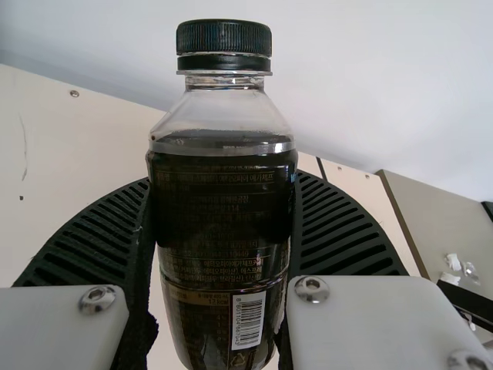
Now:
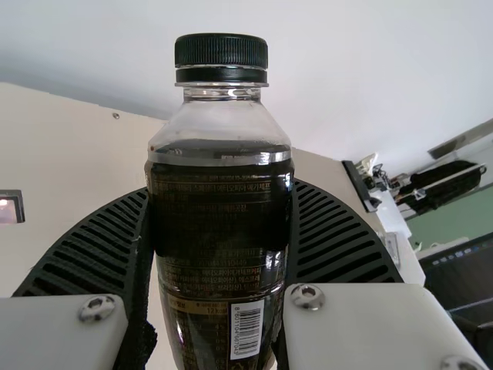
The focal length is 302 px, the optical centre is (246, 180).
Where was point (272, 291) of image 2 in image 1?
moved
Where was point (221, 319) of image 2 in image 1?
moved
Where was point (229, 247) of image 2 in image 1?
moved
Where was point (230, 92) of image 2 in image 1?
moved
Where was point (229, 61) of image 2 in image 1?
moved
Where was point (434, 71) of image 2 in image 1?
out of view
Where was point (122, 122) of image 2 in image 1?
hidden
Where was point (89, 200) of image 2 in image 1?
hidden
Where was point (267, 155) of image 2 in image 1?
moved
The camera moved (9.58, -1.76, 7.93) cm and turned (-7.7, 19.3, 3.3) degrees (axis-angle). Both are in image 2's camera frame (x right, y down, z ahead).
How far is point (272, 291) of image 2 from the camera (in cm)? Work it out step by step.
Same point in image 1: it moved, so can't triangulate
Depth: about 11.4 cm
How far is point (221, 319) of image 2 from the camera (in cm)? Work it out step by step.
Same point in image 1: it moved, so can't triangulate
Depth: about 11.1 cm
